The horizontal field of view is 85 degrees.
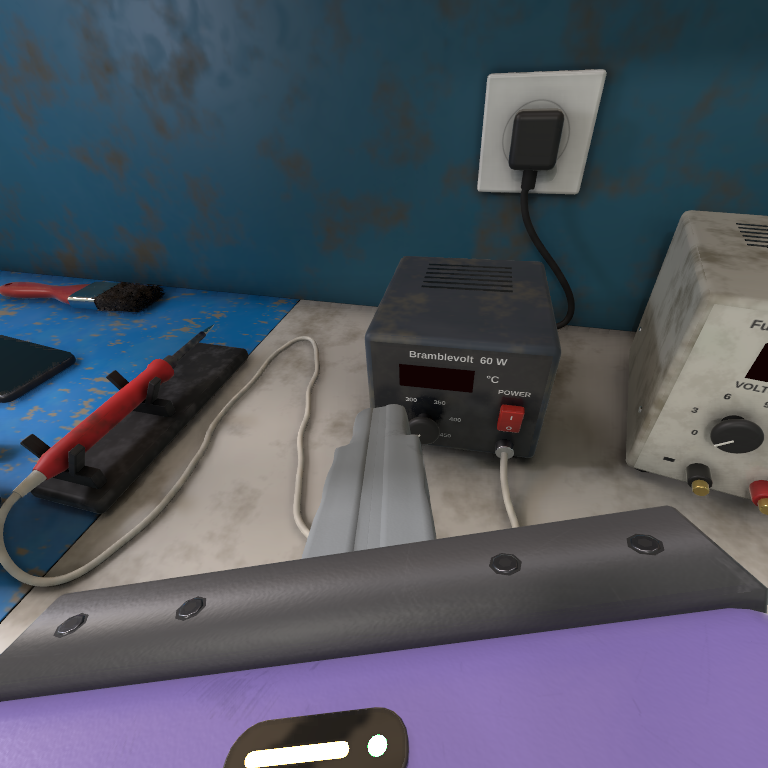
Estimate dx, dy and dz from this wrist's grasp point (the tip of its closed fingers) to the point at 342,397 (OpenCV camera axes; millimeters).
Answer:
(-36, -10, 169)

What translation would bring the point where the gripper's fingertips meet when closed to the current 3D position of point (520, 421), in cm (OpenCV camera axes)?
(8.4, 0.2, 7.3)

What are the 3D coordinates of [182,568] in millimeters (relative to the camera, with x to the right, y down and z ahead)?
(-115, 106, 239)

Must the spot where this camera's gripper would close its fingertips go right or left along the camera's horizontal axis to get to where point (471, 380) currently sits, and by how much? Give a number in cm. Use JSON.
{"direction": "right", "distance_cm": 5.3}

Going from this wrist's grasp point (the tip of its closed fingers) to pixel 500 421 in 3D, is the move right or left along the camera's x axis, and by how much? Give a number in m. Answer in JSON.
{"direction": "right", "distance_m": 0.073}

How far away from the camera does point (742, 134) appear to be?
305 mm

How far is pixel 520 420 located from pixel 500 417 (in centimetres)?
1.2

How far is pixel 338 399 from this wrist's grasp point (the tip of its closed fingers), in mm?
172

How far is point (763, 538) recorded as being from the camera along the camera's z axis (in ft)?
0.79

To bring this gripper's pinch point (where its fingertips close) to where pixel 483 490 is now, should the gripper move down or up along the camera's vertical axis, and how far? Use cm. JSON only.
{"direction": "down", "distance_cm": 4.9}

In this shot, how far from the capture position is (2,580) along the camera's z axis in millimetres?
238

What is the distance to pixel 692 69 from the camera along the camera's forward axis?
291 mm

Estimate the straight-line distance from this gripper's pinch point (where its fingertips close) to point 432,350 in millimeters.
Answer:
80

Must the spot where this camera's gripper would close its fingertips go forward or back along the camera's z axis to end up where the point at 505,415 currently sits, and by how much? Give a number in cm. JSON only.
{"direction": "forward", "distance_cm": 7.2}

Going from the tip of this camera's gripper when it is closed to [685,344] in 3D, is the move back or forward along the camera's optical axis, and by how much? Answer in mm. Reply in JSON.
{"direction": "forward", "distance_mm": 34}

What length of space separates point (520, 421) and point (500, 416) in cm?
1.3

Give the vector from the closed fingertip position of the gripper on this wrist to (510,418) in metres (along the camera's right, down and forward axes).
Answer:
(0.078, 0.000, 0.073)

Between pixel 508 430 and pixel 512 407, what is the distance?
2.0cm

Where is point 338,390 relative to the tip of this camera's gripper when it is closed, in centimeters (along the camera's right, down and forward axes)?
(-4.0, -1.5, 17.7)

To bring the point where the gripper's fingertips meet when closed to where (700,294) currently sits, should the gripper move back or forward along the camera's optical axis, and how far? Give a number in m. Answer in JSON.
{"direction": "forward", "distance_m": 0.025}
